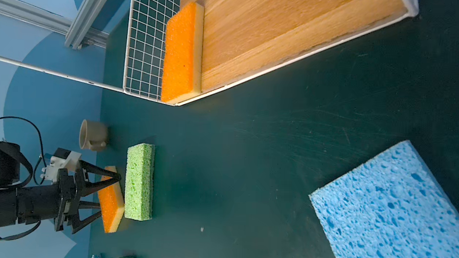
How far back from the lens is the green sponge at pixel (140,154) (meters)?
0.411 m

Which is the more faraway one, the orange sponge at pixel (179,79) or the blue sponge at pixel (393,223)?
the orange sponge

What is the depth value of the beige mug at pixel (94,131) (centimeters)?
58.3 cm

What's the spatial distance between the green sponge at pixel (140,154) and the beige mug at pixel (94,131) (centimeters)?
25.0 cm

